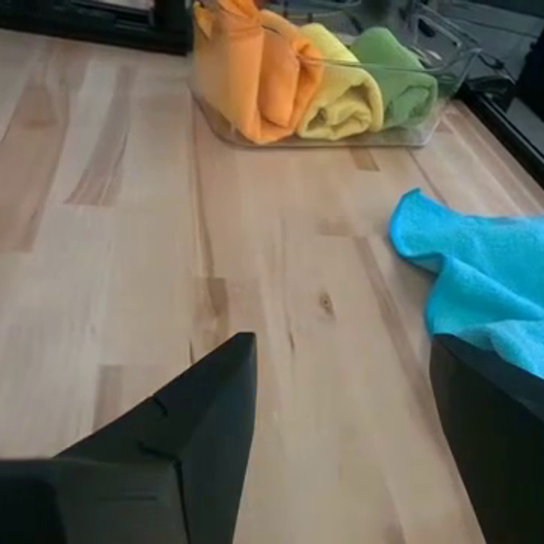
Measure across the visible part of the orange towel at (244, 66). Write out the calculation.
Real size ~ 11.2 cm
Opposite edges: (196, 41), (309, 101)
Apparent size = sqrt((309 - 196)**2 + (101 - 41)**2) = 128 px
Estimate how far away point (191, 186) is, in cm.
36.8
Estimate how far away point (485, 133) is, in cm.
59.4
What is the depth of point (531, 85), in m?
3.437
